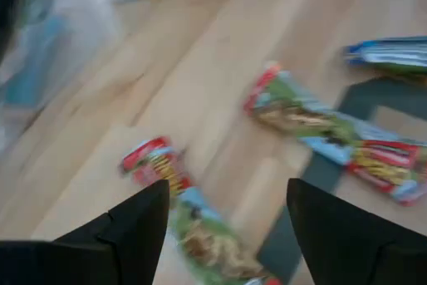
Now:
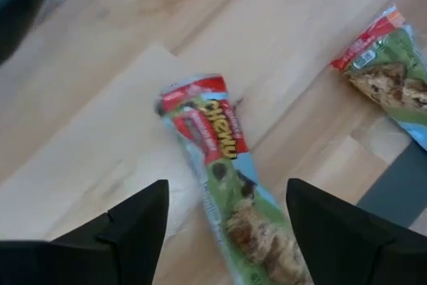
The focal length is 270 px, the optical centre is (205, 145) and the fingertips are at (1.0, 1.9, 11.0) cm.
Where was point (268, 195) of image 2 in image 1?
[214, 214]
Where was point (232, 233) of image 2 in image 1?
[188, 249]
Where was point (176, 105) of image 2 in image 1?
[135, 162]
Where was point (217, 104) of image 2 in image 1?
[163, 156]
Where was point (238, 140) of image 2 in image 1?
[182, 178]
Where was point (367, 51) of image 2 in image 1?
[264, 94]
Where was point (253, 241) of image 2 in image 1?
[204, 250]
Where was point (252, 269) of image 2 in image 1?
[208, 271]
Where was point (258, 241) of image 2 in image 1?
[210, 250]
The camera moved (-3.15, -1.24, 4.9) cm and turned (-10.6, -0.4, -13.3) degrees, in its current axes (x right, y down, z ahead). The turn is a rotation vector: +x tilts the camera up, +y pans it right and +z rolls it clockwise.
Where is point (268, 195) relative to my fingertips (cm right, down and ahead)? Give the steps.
In image 1: (214, 214)
Lens distortion: small
Without the rotation = (214, 214) rotated by (10.6, 0.4, 13.3) degrees = (206, 163)
Parallax in x = 206 − 268 = -62 px
Pixels from centre = 206 − 205 = 1 px
Depth = (focal length × move right − pixels from centre × move ahead) / parallax = (270 × (-3.15) − 1 × 4.9) / (-62) = (-850.5 − 4.9) / (-62) = -855.4 / (-62) = 13.8 cm
Right of the camera = (x − centre x) × depth / focal length = (268 − 205) × 13.8 / 270 = 3.2 cm
Down from the camera = (y − centre y) × depth / focal length = (195 − 145) × 13.8 / 270 = 2.6 cm
From the fingertips = (right, down, depth) − fingertips = (3.2, 2.6, 13.8) − (1.0, 1.9, 11.0) = (2.2, 0.7, 2.8) cm
If I closed now, would that point be between the fingertips? no
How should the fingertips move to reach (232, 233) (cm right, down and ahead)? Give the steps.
In image 1: (188, 249)
Lens distortion: small
Without the rotation = (188, 249) rotated by (10.6, 0.4, 13.3) degrees = (174, 189)
Parallax in x = 174 − 232 = -58 px
Pixels from centre = 174 − 205 = -31 px
Depth = (focal length × move right − pixels from centre × move ahead) / parallax = (270 × (-3.15) − (-31) × 4.9) / (-58) = (-850.5 − (-151.9)) / (-58) = -698.6 / (-58) = 12.0 cm
Right of the camera = (x − centre x) × depth / focal length = (232 − 205) × 12.0 / 270 = 1.2 cm
Down from the camera = (y − centre y) × depth / focal length = (233 − 145) × 12.0 / 270 = 3.9 cm
From the fingertips = (right, down, depth) − fingertips = (1.2, 3.9, 12.0) − (1.0, 1.9, 11.0) = (0.2, 2.0, 1.0) cm
If I closed now, would that point be between the fingertips? no
